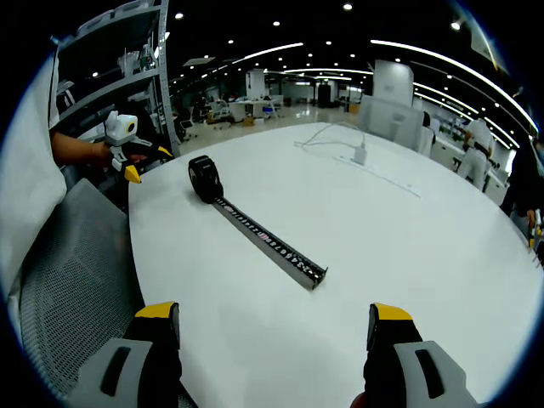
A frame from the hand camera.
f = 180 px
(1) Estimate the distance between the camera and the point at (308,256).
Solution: Maybe 23.0 centimetres.
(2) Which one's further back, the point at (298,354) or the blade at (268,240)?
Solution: That's the blade at (268,240).
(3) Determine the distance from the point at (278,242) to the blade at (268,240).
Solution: Roughly 1.5 centimetres.
